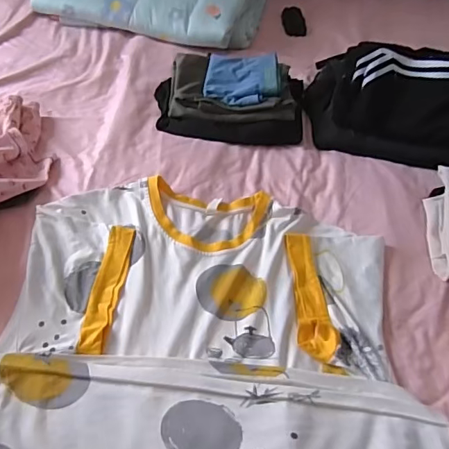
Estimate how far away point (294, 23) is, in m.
1.19
